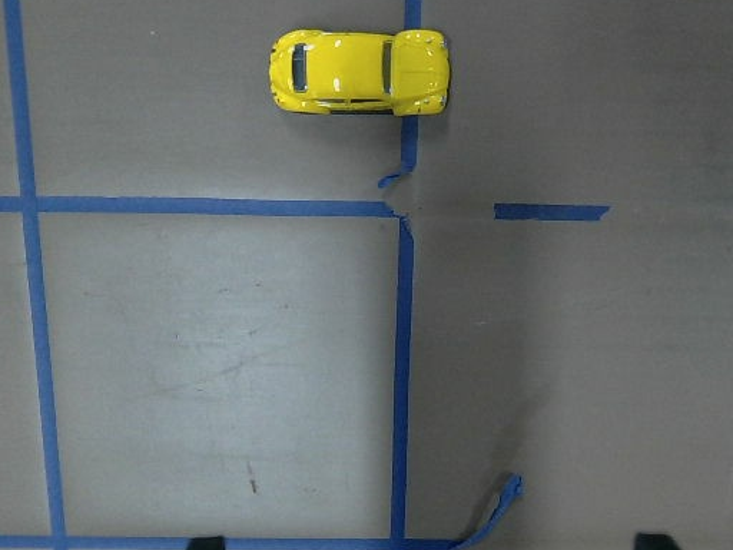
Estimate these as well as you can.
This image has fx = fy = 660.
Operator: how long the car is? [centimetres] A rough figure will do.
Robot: Around 11 cm, longest side.
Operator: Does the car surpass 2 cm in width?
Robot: yes
